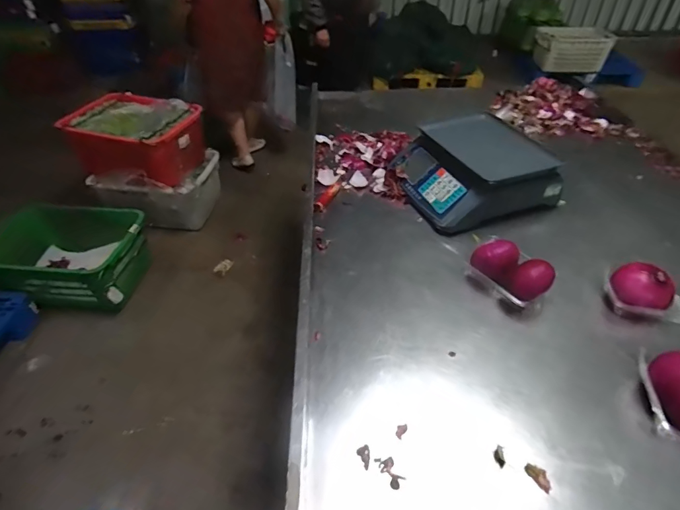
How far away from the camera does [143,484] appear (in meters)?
1.375

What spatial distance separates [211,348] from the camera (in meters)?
1.801

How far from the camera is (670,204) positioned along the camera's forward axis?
1069 mm

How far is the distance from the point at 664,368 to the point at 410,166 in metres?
0.715

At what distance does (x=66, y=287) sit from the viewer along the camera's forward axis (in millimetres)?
1762

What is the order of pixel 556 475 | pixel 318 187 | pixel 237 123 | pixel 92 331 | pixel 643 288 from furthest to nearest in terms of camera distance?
1. pixel 237 123
2. pixel 92 331
3. pixel 318 187
4. pixel 643 288
5. pixel 556 475

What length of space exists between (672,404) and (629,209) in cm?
60.9

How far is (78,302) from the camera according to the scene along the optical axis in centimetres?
176.0

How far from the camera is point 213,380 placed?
1811 millimetres

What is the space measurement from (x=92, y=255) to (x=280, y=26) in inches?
68.60

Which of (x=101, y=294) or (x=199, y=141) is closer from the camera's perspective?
(x=101, y=294)

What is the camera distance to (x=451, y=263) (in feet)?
3.019

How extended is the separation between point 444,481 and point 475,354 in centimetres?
23.7

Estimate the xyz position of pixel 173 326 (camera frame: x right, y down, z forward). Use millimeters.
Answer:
(-703, 297, 1723)

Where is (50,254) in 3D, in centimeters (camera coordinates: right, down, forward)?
(-144.6, -0.5, 202.8)

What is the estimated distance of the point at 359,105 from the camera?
5.006 ft

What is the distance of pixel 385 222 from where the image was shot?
3.376ft

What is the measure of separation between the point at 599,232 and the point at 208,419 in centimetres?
136.7

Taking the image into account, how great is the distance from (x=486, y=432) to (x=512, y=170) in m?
0.739

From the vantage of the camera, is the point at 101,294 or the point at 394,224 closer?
the point at 394,224

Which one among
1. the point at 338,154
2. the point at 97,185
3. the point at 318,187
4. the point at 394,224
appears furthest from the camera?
the point at 97,185

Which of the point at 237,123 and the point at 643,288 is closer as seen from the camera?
the point at 643,288

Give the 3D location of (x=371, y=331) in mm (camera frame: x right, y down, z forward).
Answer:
(59, 145, 773)
